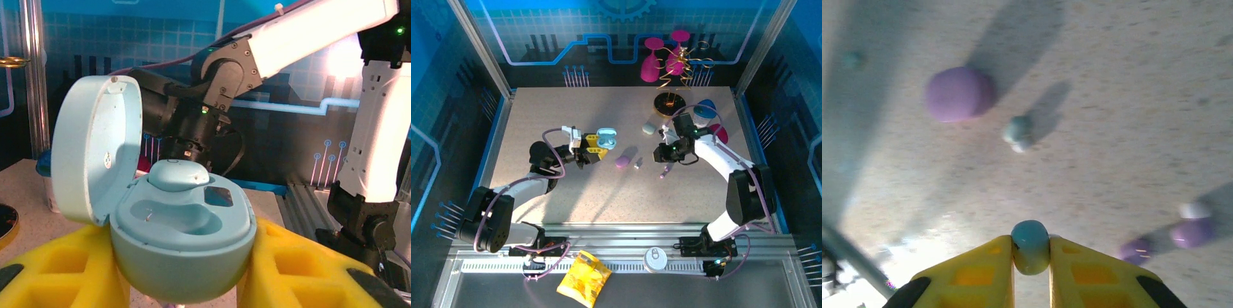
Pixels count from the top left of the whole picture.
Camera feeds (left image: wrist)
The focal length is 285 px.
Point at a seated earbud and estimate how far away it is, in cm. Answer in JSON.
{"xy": [178, 175], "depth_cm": 9.0}
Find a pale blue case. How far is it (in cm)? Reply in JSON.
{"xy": [179, 239], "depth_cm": 6.2}
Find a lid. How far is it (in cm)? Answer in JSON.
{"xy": [94, 151], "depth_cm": 8.2}
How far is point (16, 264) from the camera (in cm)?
6.2
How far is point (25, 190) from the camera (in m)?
0.649
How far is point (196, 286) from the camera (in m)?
0.064
